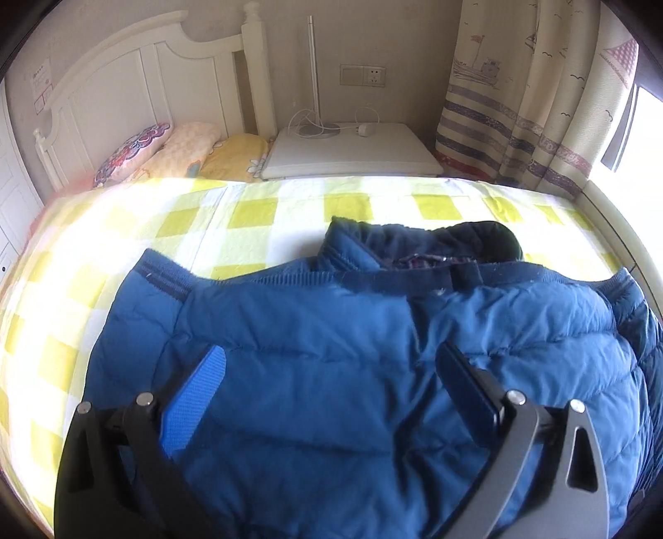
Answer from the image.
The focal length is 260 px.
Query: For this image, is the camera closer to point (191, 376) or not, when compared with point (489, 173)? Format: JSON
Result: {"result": true}
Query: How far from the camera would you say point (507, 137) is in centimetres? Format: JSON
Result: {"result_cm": 52.9}
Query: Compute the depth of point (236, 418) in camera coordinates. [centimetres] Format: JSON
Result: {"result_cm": 13.9}
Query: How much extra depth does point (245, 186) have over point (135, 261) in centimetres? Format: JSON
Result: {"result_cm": 8.1}
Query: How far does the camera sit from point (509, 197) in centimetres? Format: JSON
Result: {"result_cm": 32.1}
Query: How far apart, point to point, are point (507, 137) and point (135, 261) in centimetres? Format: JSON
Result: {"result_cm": 89.1}
